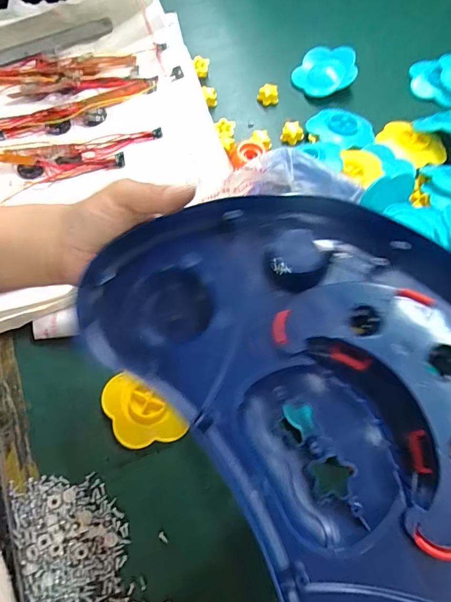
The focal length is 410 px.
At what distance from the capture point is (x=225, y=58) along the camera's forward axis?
555mm

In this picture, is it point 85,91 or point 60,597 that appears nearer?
point 60,597

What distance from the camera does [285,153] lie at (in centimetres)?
38.7

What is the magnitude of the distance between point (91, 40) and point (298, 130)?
282 millimetres

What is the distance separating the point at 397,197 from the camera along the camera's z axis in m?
0.378

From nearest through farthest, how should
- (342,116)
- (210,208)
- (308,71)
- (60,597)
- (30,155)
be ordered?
(210,208) < (60,597) < (30,155) < (342,116) < (308,71)

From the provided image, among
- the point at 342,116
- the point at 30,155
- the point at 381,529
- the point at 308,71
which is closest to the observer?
the point at 381,529

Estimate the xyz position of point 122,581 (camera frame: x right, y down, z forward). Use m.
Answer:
(-0.077, 0.211, 0.312)

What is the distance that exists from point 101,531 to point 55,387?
12.5cm

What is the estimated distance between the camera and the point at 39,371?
0.377 m

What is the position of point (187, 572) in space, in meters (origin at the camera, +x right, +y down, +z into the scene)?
(-0.029, 0.207, 0.316)

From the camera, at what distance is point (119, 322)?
265 millimetres

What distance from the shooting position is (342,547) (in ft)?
0.702

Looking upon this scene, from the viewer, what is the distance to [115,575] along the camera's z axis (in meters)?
0.313

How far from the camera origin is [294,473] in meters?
0.240

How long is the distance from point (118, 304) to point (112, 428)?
0.141 metres

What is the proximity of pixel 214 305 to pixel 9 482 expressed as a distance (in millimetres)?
234

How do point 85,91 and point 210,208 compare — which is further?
point 85,91

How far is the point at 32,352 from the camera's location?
38.3 centimetres

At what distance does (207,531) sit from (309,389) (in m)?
0.162

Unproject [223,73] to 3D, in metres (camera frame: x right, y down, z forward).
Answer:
(-0.002, -0.297, 0.541)

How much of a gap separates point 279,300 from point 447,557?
0.159 meters
